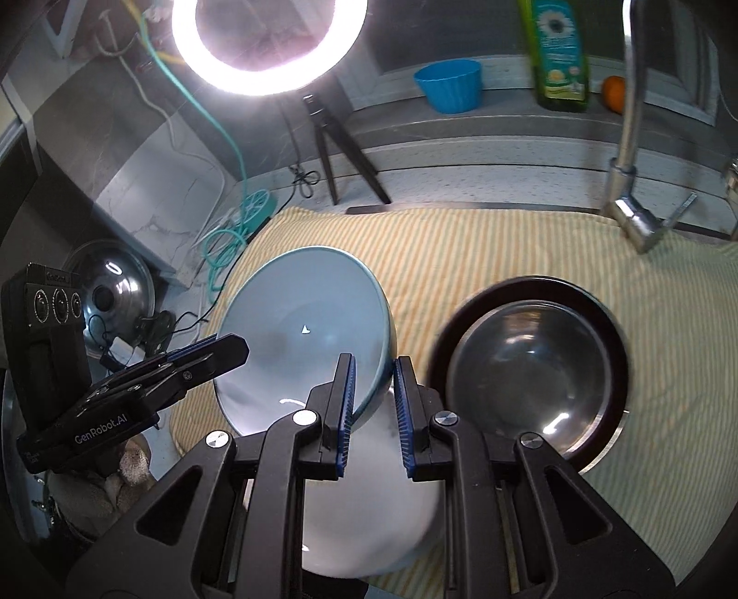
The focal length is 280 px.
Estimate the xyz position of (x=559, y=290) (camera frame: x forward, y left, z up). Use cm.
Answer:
(16.4, -13.0, 0.1)

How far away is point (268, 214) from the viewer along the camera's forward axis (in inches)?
22.76

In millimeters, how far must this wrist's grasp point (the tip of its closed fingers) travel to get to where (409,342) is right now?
147

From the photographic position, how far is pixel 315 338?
16.8 centimetres

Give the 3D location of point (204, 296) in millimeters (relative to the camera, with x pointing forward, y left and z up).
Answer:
(536, 356, -8)

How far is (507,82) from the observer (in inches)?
13.96

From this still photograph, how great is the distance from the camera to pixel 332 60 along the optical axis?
0.845 feet

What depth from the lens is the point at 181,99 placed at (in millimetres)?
437

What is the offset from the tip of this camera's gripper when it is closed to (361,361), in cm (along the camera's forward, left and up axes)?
(1.5, 0.6, 0.1)

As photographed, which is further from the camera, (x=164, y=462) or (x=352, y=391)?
(x=164, y=462)

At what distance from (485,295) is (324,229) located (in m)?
0.291

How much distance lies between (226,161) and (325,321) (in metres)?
0.669

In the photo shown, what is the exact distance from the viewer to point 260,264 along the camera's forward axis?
0.442m

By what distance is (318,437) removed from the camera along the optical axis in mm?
73

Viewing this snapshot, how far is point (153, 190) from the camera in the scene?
47.9 centimetres

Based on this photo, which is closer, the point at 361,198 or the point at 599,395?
the point at 599,395

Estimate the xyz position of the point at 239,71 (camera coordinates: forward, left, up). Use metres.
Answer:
(0.268, 0.178, 0.301)

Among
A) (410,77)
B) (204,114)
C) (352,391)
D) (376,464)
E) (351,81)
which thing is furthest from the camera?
(351,81)

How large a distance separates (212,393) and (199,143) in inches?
23.65

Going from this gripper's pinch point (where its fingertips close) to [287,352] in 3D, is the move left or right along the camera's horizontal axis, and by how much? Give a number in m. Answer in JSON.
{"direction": "left", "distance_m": 0.052}

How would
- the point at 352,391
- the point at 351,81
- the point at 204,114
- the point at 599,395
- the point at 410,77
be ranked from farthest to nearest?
the point at 351,81 → the point at 410,77 → the point at 204,114 → the point at 599,395 → the point at 352,391

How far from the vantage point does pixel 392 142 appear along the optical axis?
44.7cm

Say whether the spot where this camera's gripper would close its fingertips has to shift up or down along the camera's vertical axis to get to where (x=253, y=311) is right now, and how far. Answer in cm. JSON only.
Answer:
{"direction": "up", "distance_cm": 2.5}

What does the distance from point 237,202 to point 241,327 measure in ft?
2.108

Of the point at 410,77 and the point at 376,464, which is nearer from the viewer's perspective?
the point at 376,464

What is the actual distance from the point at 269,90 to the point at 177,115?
412mm

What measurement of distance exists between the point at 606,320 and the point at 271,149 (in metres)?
0.644
